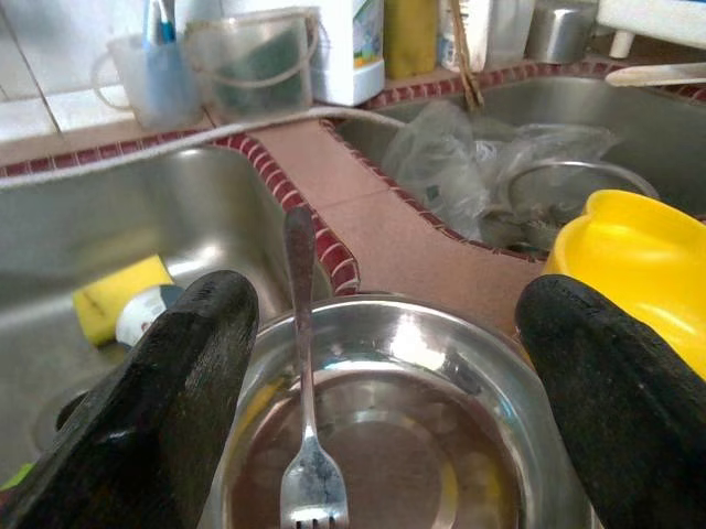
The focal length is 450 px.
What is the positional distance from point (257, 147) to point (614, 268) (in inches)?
12.66

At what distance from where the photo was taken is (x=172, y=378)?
6.4 centimetres

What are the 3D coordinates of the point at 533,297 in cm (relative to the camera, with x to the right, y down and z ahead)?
(3.9, 0.8, 9.7)

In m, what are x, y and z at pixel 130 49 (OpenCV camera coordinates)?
(-0.206, -0.195, 0.402)

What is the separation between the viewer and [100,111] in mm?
465

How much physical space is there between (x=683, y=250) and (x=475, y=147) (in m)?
0.403

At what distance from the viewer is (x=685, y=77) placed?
0.501 metres

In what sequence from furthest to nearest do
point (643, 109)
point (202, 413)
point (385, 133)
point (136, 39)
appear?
1. point (643, 109)
2. point (385, 133)
3. point (136, 39)
4. point (202, 413)

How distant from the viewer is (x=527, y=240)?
0.514m

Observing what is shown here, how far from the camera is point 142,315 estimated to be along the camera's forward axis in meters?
0.368

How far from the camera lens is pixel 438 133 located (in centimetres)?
52.7

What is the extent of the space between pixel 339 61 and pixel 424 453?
402mm

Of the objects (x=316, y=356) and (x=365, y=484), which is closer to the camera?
(x=365, y=484)

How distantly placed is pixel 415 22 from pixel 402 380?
485mm

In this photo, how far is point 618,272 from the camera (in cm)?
19.8

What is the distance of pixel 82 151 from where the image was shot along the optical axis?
1.384 ft

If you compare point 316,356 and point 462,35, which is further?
point 462,35
